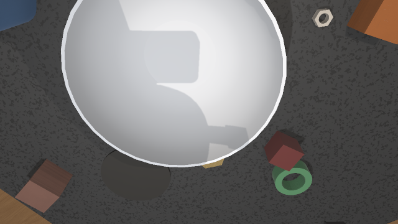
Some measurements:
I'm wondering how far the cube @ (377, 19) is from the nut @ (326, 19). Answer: 4.6 cm
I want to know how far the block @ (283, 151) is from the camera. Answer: 33.0 cm
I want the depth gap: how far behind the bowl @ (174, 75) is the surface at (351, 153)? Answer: 5.6 cm
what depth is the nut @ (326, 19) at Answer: 28.0 cm
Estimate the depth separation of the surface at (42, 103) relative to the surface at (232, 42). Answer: 5.2 cm
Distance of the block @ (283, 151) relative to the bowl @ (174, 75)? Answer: 16.1 cm
